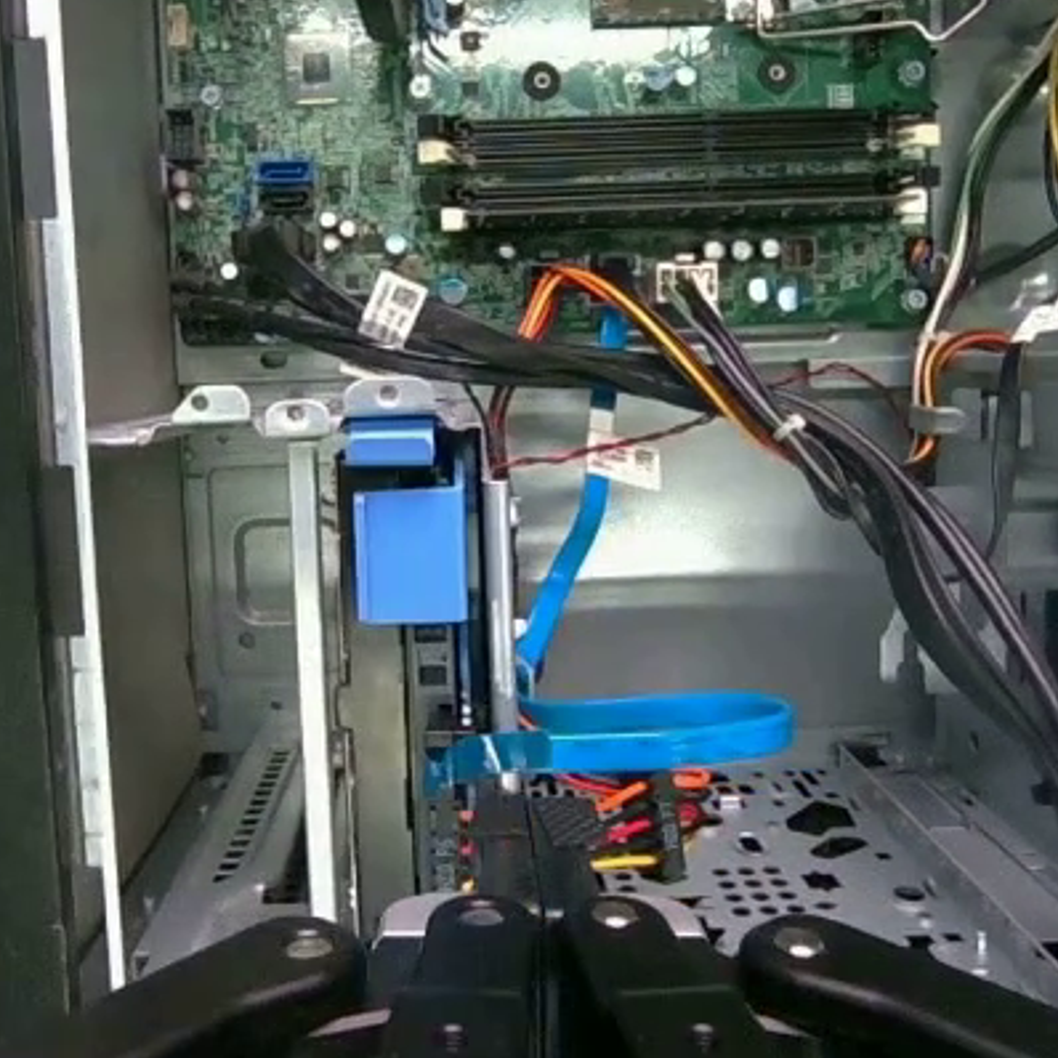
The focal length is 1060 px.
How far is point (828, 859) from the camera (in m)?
0.30
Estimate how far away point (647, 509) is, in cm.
36.6
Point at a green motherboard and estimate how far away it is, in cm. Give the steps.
Position in the image: (564, 54)
Edge pixels: (166, 58), (929, 58)
Apparent size = 929 - 166 = 763 px
Real size ≈ 24.5 cm
Depth = focal length × real size / apparent size = 1060 × 24.5 / 763 = 34.0 cm
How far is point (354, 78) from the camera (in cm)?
33.8
